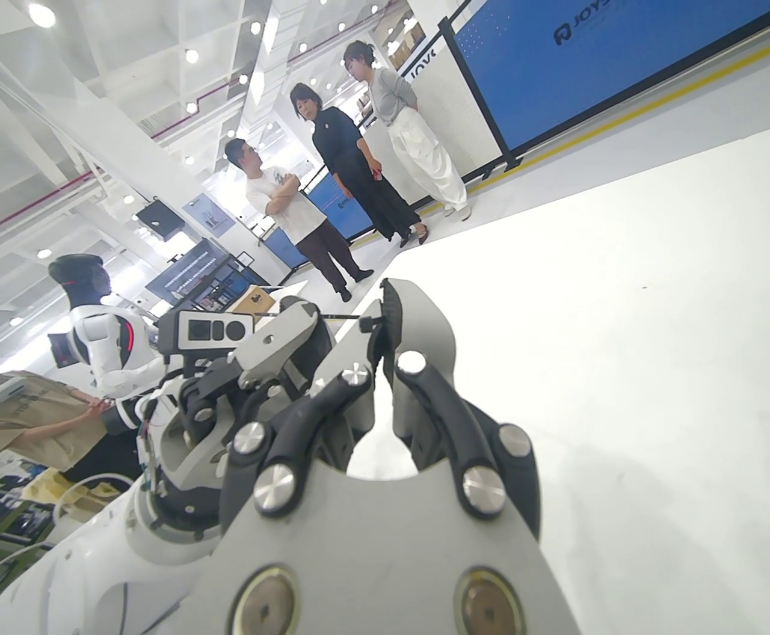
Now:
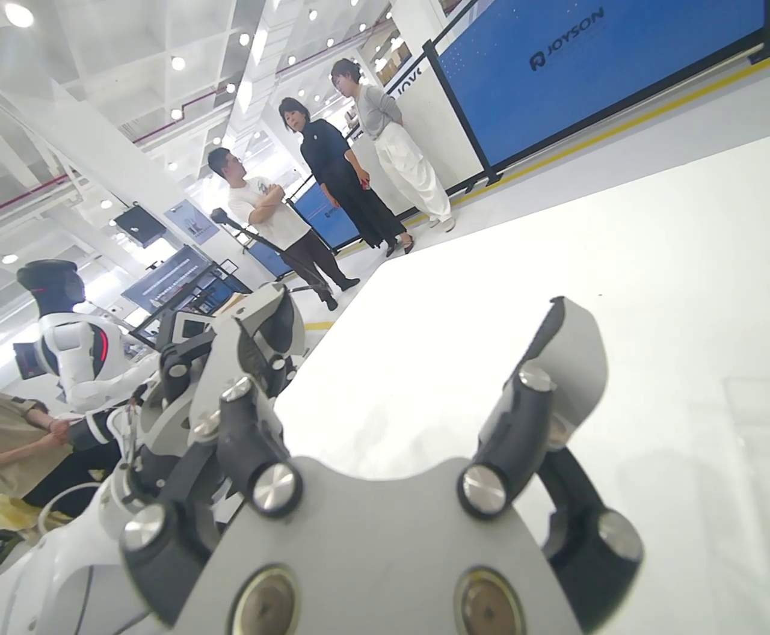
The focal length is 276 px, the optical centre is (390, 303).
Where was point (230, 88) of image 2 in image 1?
[242, 79]
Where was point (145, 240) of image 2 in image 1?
[165, 233]
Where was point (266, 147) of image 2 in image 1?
[279, 138]
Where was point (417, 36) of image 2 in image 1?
[432, 14]
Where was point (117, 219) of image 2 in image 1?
[139, 213]
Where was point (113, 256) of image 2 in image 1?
[136, 250]
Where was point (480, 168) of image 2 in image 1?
[498, 153]
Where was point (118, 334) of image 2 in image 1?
[143, 325]
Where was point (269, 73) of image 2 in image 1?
[280, 62]
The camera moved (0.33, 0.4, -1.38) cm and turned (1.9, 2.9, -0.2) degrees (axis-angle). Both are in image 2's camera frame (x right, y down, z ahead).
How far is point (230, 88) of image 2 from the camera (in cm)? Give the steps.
Same point in image 1: (242, 79)
Lens distortion: small
Without the rotation = (242, 79) rotated by (-1.9, -2.9, 0.2) degrees = (228, 87)
Shift in x = 228 - 230 = -2 px, too small to triangulate
Estimated depth: about 428.3 cm
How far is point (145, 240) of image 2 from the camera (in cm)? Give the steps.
Same point in image 1: (165, 233)
Lens distortion: too large to triangulate
Estimated depth: about 400.8 cm
